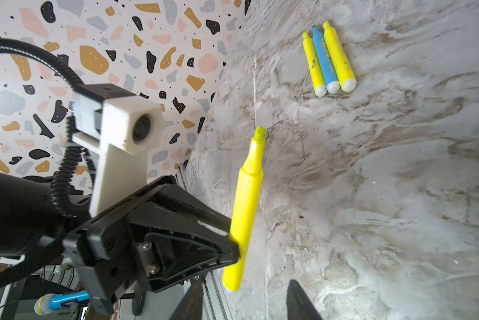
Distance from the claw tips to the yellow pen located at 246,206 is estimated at 2.0 in.
